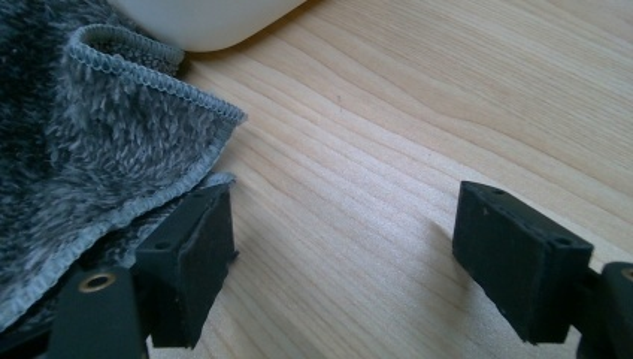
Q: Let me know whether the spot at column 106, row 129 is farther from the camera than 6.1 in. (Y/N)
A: N
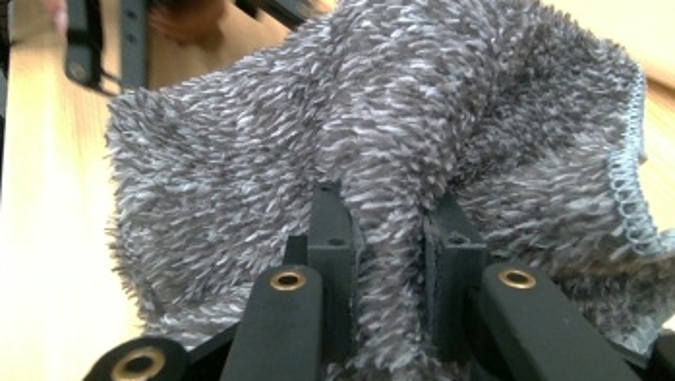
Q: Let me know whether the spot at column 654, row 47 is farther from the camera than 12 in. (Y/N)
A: N
